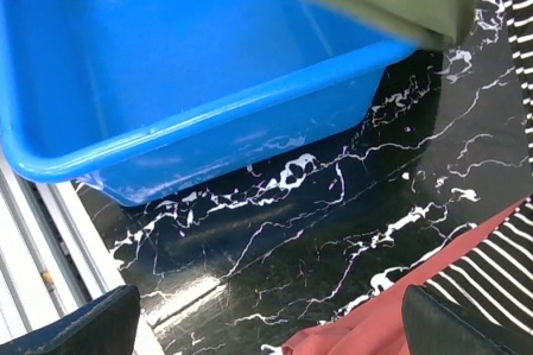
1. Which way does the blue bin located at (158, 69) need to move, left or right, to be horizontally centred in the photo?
right
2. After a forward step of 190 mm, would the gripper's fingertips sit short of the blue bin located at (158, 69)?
Yes.
